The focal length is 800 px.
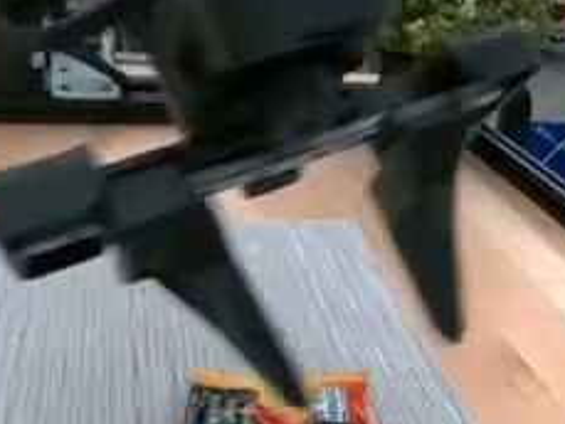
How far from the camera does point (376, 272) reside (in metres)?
0.453

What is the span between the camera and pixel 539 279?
0.456m

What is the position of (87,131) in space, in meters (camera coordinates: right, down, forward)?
(-0.142, -0.058, 0.642)

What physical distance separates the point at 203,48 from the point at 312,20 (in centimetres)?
3.1

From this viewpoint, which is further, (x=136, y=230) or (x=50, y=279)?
(x=50, y=279)

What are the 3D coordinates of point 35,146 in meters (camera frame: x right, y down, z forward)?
(-0.170, -0.044, 0.607)

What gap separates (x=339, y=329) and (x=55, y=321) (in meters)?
0.132

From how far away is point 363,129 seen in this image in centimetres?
27.2

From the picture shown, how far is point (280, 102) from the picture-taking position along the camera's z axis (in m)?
0.255

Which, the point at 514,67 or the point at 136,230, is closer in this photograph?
the point at 136,230

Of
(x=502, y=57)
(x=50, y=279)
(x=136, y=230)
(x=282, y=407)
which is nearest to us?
(x=136, y=230)

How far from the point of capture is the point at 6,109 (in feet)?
2.090

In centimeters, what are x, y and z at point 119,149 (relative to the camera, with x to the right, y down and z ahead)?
(-11.4, -4.3, 61.3)

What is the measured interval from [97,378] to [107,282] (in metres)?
0.087

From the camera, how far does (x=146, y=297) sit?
41.6 centimetres

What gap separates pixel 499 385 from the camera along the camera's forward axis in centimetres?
35.4

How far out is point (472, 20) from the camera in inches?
20.86

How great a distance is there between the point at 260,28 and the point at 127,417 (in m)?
0.172

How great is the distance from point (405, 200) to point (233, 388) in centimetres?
12.1

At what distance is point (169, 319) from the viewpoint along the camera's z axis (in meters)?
0.396

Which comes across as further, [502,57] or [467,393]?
[467,393]

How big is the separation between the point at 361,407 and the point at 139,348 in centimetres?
10.6

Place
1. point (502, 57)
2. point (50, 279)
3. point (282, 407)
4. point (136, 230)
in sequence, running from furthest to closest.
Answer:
point (50, 279)
point (282, 407)
point (502, 57)
point (136, 230)
